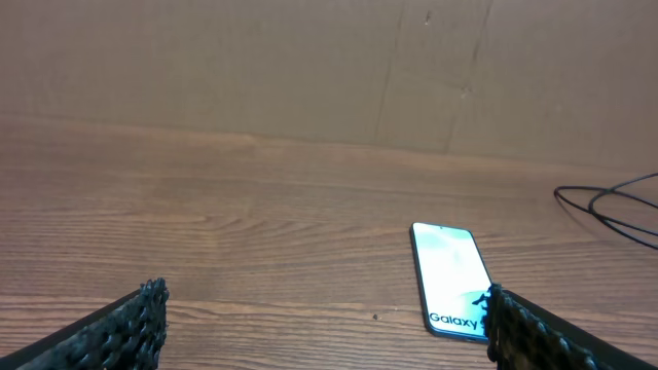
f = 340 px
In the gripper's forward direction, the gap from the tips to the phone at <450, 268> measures 20.7 centimetres.
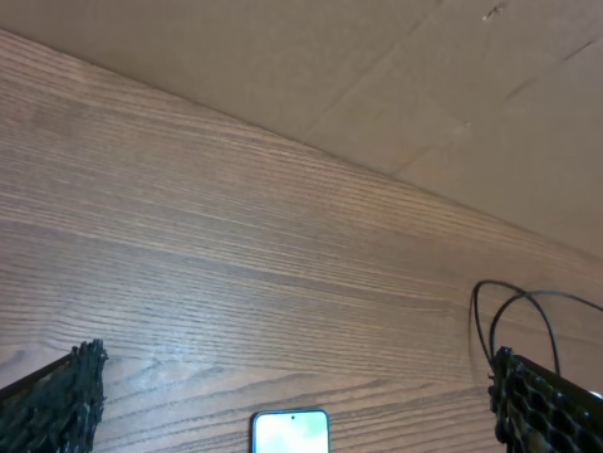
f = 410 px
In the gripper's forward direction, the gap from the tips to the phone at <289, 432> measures 16.7 centimetres.
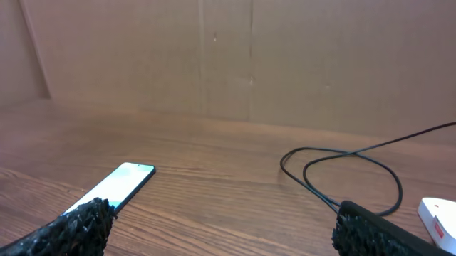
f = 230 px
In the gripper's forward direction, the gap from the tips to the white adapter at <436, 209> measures 16.0 centimetres.
